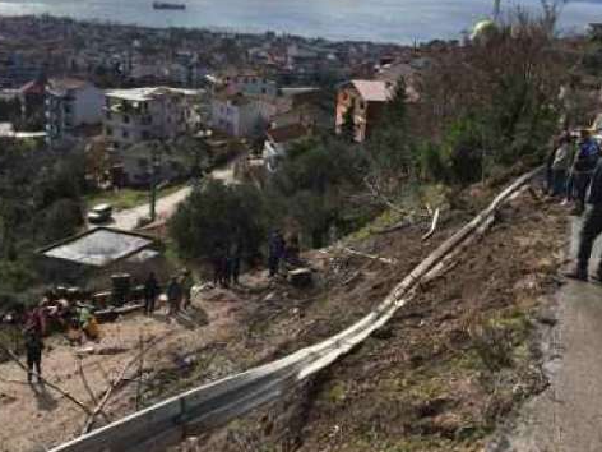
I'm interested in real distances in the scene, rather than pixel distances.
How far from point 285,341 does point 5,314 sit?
16.4 m

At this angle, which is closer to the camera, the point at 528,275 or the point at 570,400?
the point at 570,400

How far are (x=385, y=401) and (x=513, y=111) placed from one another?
1438 centimetres

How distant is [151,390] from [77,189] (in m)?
44.4

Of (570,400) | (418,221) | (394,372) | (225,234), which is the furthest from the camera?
(225,234)

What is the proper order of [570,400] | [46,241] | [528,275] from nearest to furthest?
[570,400] → [528,275] → [46,241]

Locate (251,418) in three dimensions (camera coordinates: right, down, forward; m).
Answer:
(-0.38, 1.50, 6.41)

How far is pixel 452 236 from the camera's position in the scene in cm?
1143

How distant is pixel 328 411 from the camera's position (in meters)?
5.77

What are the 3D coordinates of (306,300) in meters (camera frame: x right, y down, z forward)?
(0.10, 1.25, 13.72)

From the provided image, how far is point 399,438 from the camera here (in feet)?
16.1

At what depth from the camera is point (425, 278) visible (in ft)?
29.9

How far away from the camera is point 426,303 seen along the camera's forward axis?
791 cm

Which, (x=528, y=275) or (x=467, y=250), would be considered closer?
(x=528, y=275)

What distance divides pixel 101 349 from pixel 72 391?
2.36 metres

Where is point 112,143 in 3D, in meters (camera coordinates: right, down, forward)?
(-17.18, -7.51, 75.52)

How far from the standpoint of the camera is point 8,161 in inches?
2496

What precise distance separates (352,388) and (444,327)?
1.27m

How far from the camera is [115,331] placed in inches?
713

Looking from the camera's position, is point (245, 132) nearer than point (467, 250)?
No

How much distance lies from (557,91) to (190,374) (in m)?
13.6

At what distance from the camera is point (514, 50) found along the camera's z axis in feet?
64.6

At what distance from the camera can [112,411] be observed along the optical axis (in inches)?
435
